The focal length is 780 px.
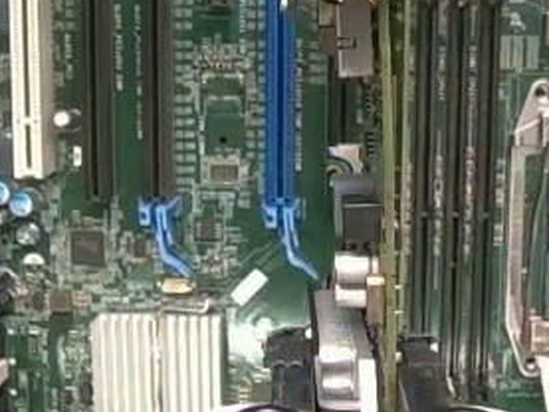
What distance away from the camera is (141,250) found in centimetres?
27.3

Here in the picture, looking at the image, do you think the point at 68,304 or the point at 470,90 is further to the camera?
the point at 68,304

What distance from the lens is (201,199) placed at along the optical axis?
269mm

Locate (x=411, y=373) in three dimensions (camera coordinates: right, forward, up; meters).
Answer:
(0.024, 0.138, -0.029)

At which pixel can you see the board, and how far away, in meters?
[205, 135], 0.264 meters

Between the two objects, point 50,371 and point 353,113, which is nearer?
point 353,113

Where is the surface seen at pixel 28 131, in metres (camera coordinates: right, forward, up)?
(-0.079, 0.253, 0.024)

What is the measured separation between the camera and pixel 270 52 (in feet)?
0.812

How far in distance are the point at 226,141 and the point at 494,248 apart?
0.098m

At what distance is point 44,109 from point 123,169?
0.108ft

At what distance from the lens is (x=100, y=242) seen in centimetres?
27.3

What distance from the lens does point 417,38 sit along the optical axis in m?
0.250

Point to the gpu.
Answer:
[367,34]

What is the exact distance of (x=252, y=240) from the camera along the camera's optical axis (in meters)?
0.271

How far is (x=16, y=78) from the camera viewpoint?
0.250 m

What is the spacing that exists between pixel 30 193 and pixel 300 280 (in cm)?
9.6

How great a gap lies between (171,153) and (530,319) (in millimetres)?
134

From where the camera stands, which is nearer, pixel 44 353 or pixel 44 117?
pixel 44 117

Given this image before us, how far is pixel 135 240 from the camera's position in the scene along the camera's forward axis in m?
0.273
